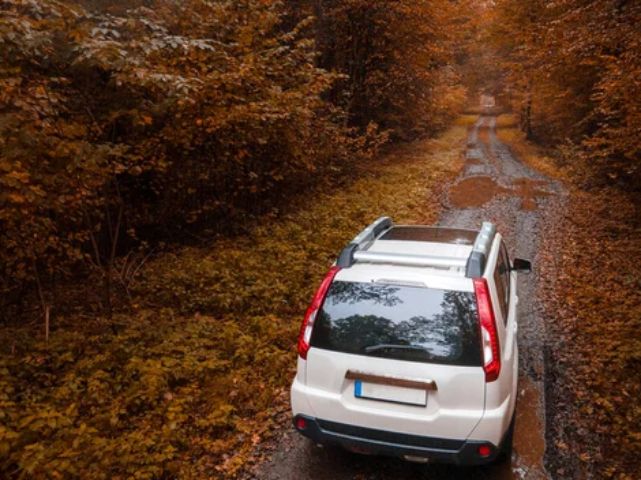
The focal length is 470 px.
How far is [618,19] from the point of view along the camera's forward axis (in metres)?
9.23

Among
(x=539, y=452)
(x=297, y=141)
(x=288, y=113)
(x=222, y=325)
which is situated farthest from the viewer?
(x=297, y=141)

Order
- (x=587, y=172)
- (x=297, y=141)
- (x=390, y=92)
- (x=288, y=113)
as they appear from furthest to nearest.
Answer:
(x=390, y=92) > (x=587, y=172) > (x=297, y=141) > (x=288, y=113)

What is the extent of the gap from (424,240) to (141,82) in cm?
390

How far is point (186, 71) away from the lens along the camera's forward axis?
7641mm

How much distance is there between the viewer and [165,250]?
9885 mm

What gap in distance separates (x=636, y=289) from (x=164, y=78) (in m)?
7.84

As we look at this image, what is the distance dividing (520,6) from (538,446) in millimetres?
25119

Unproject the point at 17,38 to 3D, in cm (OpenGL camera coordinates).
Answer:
(-309, 205, -512)

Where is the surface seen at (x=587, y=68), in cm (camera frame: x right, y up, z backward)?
(1008, 646, -1733)

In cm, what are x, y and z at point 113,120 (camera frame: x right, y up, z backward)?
(-278, 161, -666)

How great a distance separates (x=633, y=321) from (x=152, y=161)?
24.9 ft

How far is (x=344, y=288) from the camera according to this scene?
420 cm

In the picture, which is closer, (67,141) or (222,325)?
(67,141)

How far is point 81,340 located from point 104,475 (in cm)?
259

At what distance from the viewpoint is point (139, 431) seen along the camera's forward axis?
4.73 m

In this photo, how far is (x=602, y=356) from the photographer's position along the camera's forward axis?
5.99m

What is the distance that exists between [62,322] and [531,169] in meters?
18.9

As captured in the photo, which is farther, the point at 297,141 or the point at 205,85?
the point at 297,141

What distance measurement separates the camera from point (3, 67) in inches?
225

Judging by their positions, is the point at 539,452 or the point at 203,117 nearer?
the point at 539,452

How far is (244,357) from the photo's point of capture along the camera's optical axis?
20.3ft

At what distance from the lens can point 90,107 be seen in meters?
6.90
